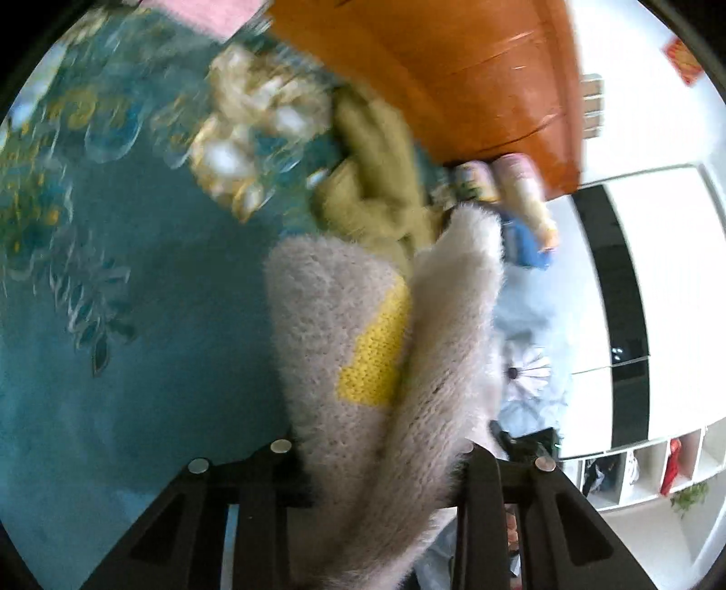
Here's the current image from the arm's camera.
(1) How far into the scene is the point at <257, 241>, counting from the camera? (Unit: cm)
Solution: 22.6 cm
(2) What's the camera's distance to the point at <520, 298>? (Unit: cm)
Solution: 44.2 cm
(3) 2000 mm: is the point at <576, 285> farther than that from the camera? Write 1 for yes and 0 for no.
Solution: 0
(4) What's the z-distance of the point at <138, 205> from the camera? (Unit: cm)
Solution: 13.9 cm
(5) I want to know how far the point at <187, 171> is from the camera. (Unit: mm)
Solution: 173 mm
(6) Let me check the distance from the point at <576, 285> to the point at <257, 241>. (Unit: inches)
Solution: 63.1 in
